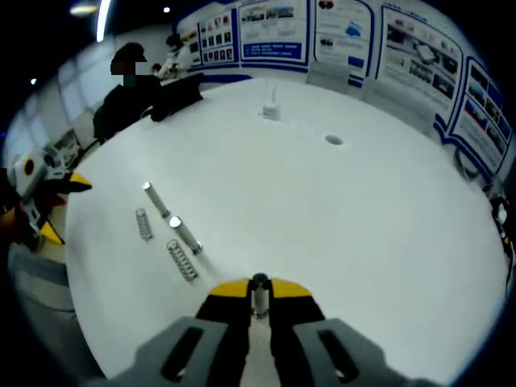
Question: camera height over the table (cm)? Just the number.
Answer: 17.3

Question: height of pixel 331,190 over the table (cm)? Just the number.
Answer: 0.0

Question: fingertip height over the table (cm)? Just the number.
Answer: 3.7

